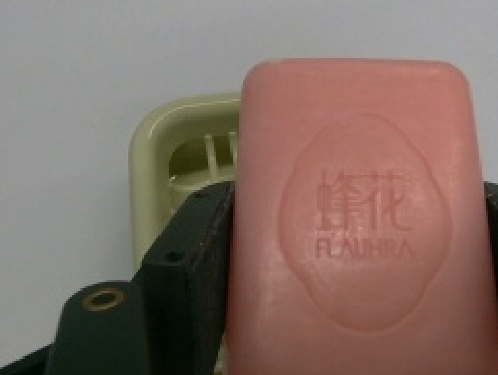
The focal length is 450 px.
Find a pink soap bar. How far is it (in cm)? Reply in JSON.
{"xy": [365, 252], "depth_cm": 7.4}
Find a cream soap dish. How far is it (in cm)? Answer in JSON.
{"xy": [180, 145], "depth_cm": 15.3}
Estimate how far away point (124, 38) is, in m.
0.198
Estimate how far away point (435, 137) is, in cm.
8.1
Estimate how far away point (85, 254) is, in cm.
15.9
